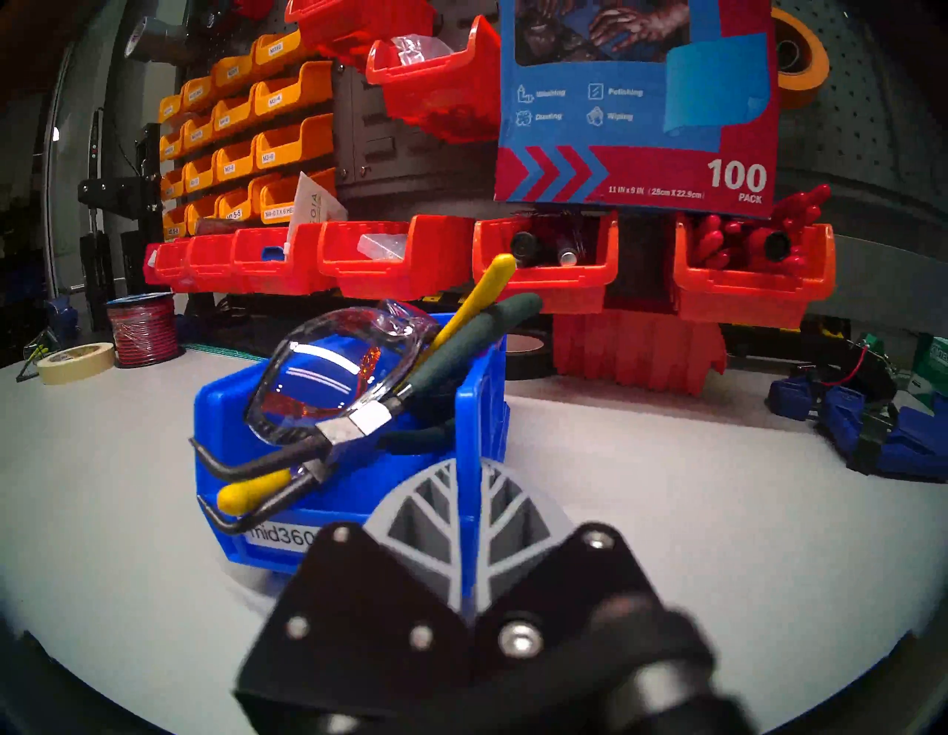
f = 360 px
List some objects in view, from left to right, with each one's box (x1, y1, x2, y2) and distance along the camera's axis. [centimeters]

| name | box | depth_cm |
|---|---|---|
| red wire spool | [107, 293, 181, 368] | 40.4 |
| red plastic bin | [154, 237, 195, 293] | 44.1 |
| red plastic bin | [186, 234, 246, 293] | 43.2 |
| red plastic bin | [233, 223, 336, 296] | 35.3 |
| orange plastic bin | [254, 114, 333, 170] | 43.6 |
| orange plastic bin | [254, 61, 333, 117] | 41.7 |
| red plastic bin | [284, 0, 437, 71] | 29.7 |
| red plastic bin | [294, 215, 474, 300] | 33.5 |
| red plastic bin | [365, 16, 501, 143] | 27.8 |
| red plastic bin | [473, 212, 618, 314] | 25.2 |
| blue and red box | [495, 0, 780, 217] | 18.8 |
| black tape roll | [505, 329, 555, 380] | 35.9 |
| red plastic bin | [553, 310, 727, 395] | 31.0 |
| red plastic bin | [671, 215, 836, 329] | 22.3 |

